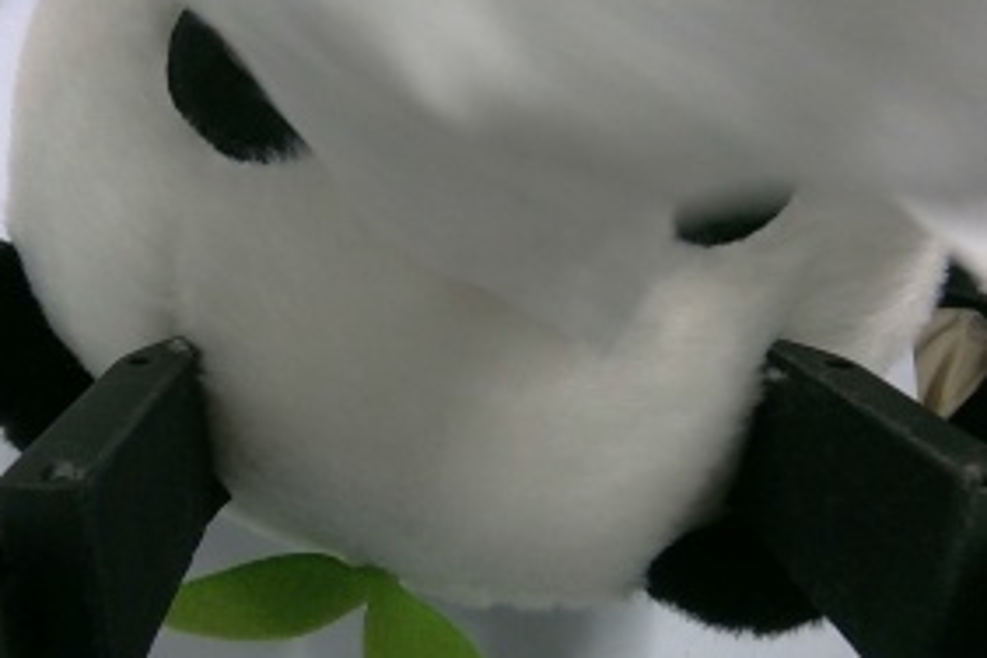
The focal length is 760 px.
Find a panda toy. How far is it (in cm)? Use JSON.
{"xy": [477, 162], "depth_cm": 6.9}
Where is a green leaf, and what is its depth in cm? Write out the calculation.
Location: (278, 596)
Edges: (261, 560), (276, 639)
Size in pixels = sqrt((276 - 261)^2 + (639 - 560)^2) = 80 px
True size: about 1.3 cm
Distance from the camera = focal length * true size / size in pixels = 760 * 1.3 / 80 = 12.3 cm
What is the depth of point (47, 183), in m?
0.091
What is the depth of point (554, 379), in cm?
7.9
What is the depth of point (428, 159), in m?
0.070
